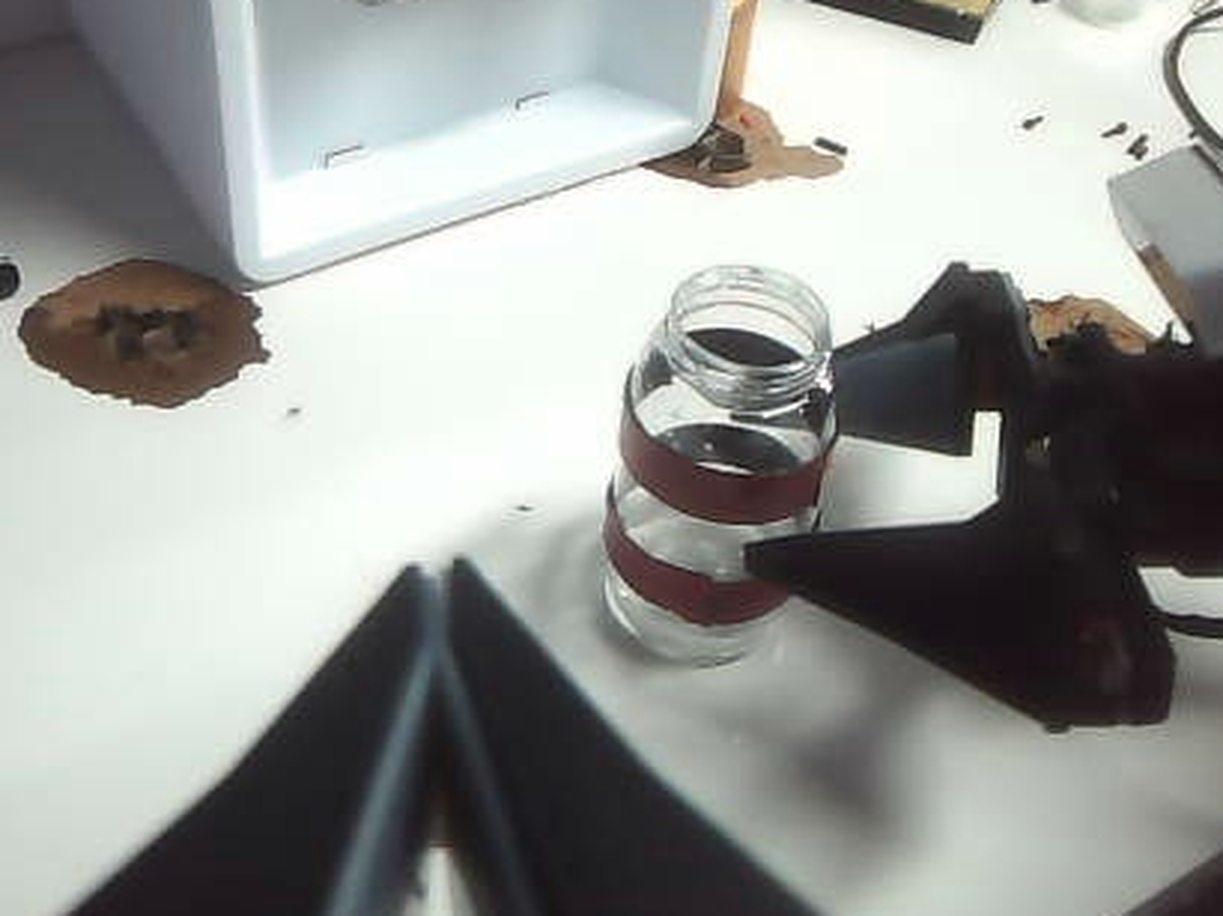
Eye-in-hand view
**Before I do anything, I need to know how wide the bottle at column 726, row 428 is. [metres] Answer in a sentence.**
From the image, the width of the bottle at column 726, row 428 is estimated at 0.057 metres.

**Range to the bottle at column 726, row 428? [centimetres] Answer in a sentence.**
The bottle at column 726, row 428 has a depth from the camera of 38.2 centimetres.

